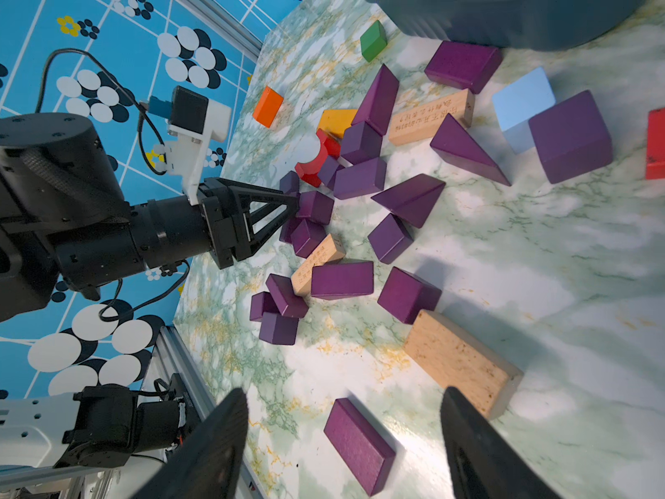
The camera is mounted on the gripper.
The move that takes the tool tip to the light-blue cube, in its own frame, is 11.4 cm to the right, 8.6 cm up and 12.9 cm forward.
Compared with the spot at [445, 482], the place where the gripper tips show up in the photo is higher.
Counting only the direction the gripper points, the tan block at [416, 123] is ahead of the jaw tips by 20.3 cm.
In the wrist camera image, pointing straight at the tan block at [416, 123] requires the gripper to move up.
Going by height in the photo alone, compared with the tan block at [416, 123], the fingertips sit lower.
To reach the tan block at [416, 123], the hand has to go right.
